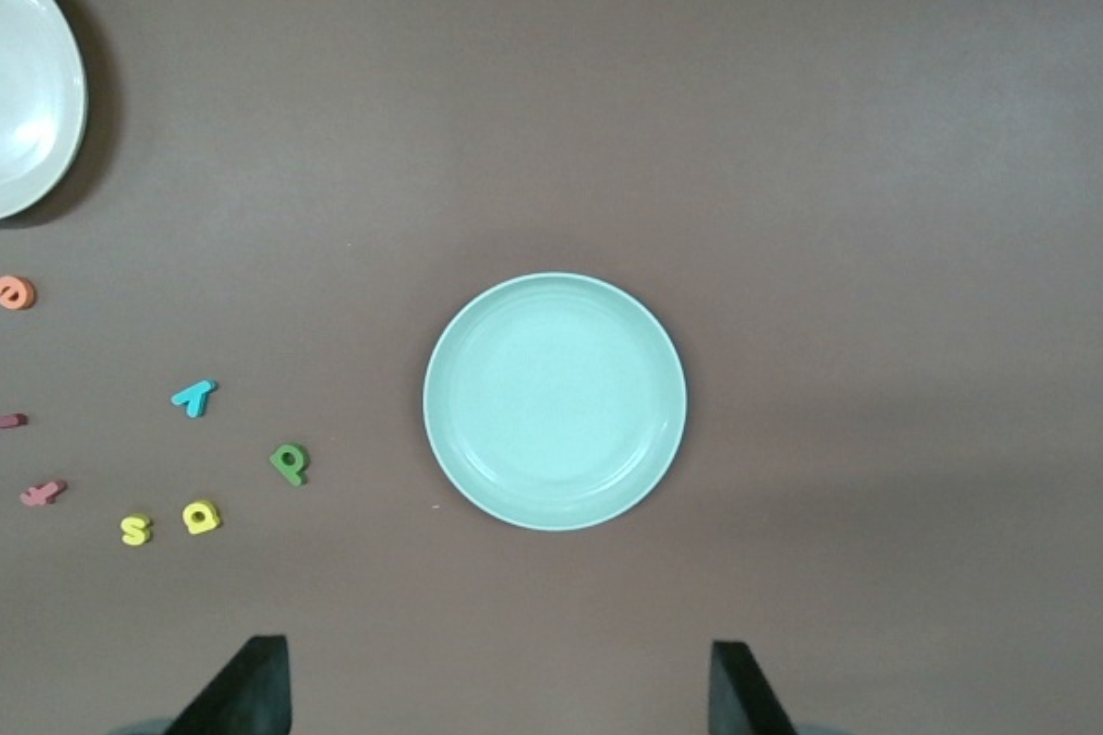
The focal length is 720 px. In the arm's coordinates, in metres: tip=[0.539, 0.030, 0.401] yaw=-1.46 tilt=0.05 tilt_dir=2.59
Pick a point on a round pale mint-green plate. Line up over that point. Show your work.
Round pale mint-green plate: pixel (555, 375)
Where the gripper would land: (551, 391)
Offset right in the picture ≈ 0.003 m
Offset up in the picture ≈ 0.012 m
Picture right, in the arm's axes = (cos(yaw), sin(yaw)) = (cos(-1.46), sin(-1.46)) = (0.111, -0.994)
Picture up, in the arm's axes = (-sin(yaw), cos(yaw)) = (0.994, 0.111)
Move = offset right * picture right + offset up * picture up = 0.003 * (0.111, -0.994) + 0.012 * (0.994, 0.111) = (0.012, -0.002) m
New position = tip + move = (0.539, 0.030) + (0.012, -0.002) = (0.551, 0.028) m
Length of the move = sqrt(0.012^2 + (-0.002)^2) = 0.012 m
Already lined up (within 0.02 m)? 0.012 < 0.02, so yes
